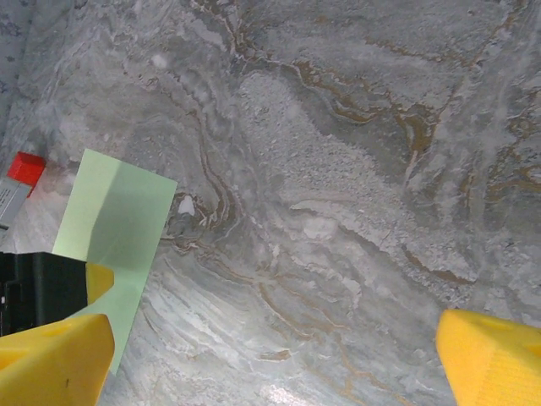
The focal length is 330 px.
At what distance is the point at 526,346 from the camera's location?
69 mm

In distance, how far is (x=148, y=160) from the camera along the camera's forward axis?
34.5 centimetres

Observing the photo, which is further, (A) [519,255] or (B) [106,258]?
(B) [106,258]

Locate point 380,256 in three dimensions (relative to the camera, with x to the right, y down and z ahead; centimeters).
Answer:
(6.6, 3.2, 19.8)

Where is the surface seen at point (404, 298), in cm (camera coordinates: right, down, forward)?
(7.6, 5.4, 18.7)

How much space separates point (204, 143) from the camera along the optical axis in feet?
0.988

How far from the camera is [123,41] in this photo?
41.7cm

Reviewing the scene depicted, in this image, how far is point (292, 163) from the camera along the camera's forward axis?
0.802 ft

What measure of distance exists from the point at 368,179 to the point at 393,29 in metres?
0.103

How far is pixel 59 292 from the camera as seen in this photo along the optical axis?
0.254 meters

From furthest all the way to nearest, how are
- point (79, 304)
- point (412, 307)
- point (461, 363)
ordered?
point (79, 304) > point (412, 307) > point (461, 363)

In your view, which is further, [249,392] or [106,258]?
[106,258]

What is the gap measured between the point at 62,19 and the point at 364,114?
57.9 centimetres

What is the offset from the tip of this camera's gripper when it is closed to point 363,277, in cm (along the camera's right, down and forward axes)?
(5.5, 1.0, 10.9)

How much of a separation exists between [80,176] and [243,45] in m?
0.274

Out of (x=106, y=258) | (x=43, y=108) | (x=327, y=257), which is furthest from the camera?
(x=43, y=108)

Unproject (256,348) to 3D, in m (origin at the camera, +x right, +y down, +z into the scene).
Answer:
(-0.011, 0.104, 0.235)

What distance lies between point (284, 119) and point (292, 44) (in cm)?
6.4

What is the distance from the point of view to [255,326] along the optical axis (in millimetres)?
238

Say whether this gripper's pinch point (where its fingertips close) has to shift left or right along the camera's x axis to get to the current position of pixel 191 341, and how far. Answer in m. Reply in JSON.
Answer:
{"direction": "left", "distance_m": 0.067}

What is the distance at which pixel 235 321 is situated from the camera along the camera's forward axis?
0.817ft

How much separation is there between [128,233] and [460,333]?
0.324 meters

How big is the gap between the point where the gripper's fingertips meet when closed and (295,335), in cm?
13.8

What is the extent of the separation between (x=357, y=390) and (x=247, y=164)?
0.175 meters

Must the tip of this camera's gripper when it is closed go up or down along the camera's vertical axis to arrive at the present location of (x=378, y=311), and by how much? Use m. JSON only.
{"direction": "down", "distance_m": 0.028}

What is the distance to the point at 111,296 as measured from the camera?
1.114 ft

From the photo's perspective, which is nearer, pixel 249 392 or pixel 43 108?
pixel 249 392
